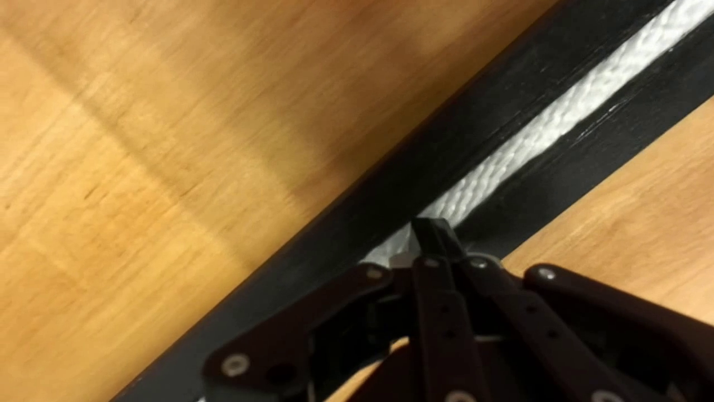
Q: What distance is the rail @ <474, 134> from the camera at in cm? Return JSON.
A: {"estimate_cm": 16.4}
Q: How far is the spot at pixel <616, 134> from where the picture was taken in cm? Return JSON.
A: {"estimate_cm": 16.5}
Q: Can you tell how far the spot at pixel <657, 288> is from the camera in cm? Return JSON.
A: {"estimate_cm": 24.8}
Q: How far is the rail @ <474, 134> to the spot at pixel <616, 134> in cm? Return JSON.
A: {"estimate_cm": 5.7}
Q: The spot at pixel <372, 203> is how far from the spot at pixel <212, 213> in cm? Return JSON.
A: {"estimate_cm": 10.5}
